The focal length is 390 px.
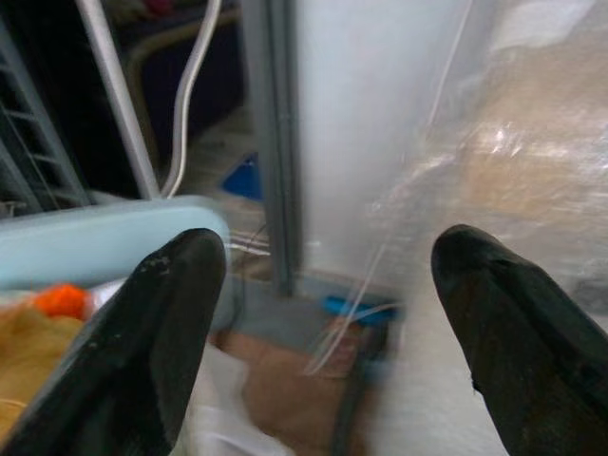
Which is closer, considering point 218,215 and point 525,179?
point 525,179

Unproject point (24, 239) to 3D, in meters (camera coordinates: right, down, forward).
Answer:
(-0.262, 0.012, 0.357)

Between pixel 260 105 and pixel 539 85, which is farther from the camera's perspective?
pixel 260 105

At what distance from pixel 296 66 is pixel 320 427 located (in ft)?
2.419

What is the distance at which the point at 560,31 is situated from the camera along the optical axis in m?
0.176

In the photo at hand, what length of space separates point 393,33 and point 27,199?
1114mm

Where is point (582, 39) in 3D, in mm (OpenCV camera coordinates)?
(119, -81, 167)

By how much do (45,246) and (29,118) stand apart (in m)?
0.849

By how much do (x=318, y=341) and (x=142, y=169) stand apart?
0.698m

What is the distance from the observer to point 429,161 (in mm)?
201

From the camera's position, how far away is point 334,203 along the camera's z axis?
877 mm

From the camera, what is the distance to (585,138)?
0.153 metres

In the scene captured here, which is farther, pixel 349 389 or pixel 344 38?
pixel 349 389

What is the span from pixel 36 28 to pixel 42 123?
21.8cm

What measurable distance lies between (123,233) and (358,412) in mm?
684

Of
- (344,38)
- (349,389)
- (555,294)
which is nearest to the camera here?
(555,294)

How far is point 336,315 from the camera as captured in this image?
99.1cm

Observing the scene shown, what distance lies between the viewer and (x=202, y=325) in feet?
0.277

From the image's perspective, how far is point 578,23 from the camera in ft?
0.568

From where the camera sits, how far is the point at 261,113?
75.3cm

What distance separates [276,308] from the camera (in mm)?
1009

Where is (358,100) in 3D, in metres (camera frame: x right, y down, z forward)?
(0.097, -0.238, 0.727)

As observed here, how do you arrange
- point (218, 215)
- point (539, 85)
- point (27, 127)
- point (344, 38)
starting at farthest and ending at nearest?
point (27, 127)
point (344, 38)
point (218, 215)
point (539, 85)
